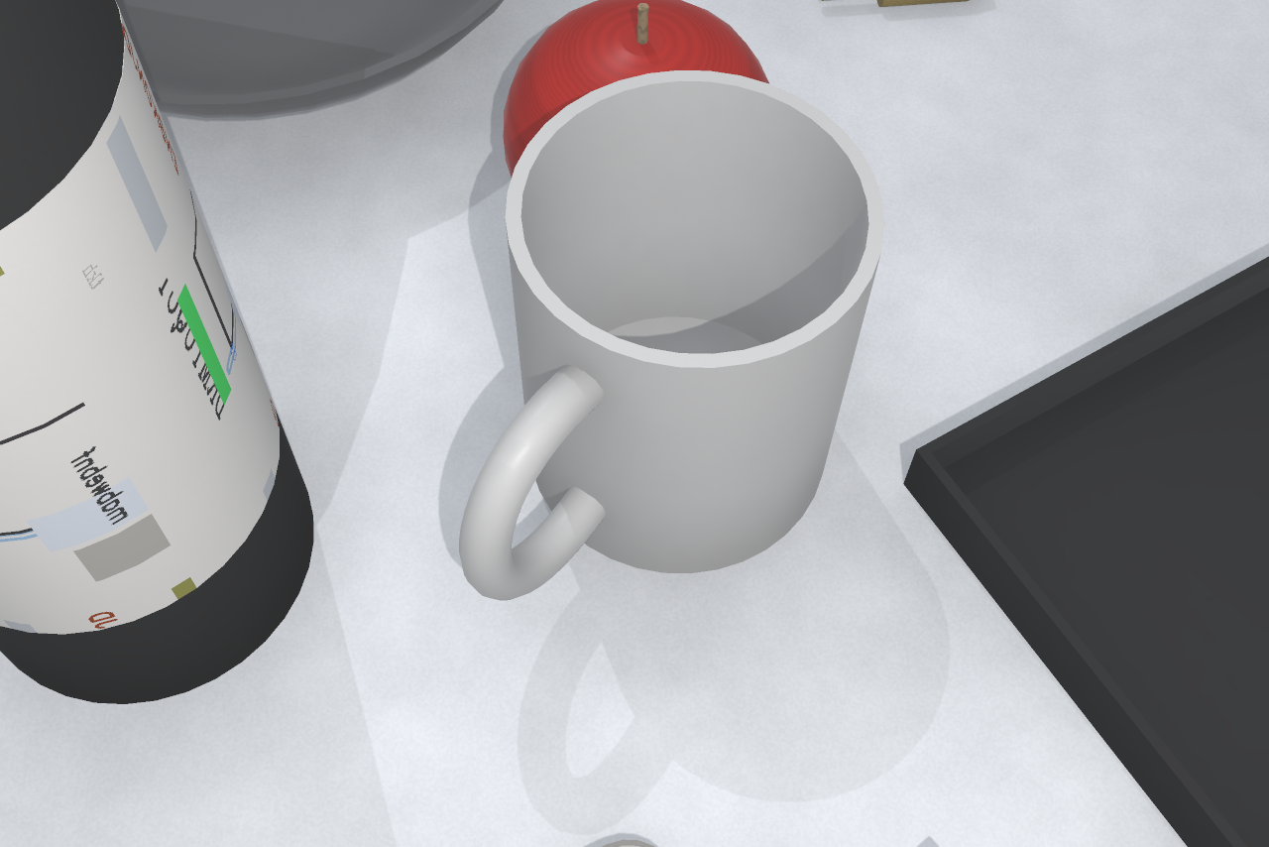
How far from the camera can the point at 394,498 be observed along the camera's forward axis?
1.102 ft

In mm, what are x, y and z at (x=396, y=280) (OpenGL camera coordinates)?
(-62, 37, -368)

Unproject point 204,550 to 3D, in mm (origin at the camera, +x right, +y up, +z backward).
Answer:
(-83, -25, -274)

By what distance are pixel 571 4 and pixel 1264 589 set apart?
0.248 meters

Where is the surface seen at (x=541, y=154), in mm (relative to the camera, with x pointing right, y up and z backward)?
(-18, 53, -279)

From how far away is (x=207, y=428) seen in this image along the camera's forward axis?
254 millimetres

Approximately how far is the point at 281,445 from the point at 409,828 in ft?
0.277

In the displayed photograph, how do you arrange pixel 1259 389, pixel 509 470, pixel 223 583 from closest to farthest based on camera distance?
pixel 509 470, pixel 223 583, pixel 1259 389

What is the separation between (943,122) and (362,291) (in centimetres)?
16.8

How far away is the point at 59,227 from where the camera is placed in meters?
0.195

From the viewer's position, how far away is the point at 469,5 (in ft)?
1.304

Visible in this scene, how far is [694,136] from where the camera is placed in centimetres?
30.1

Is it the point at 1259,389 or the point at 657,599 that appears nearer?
the point at 657,599

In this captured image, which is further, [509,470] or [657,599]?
[657,599]

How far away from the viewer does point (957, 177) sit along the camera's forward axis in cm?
38.9

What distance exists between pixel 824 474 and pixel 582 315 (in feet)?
0.228

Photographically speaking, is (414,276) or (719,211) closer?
(719,211)

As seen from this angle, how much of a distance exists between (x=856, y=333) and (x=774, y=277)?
0.057m

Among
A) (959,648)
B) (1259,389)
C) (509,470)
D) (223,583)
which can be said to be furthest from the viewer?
(1259,389)

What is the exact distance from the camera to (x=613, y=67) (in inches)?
12.74

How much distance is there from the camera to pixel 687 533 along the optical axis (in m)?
0.309

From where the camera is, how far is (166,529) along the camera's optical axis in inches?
10.20

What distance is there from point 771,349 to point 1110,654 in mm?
120
